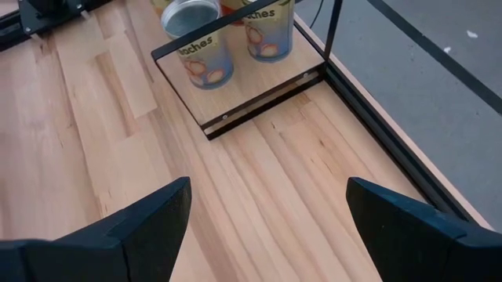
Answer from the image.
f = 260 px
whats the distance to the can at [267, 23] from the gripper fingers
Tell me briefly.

The can at [267, 23] lies roughly 25.6 centimetres from the fingertips.

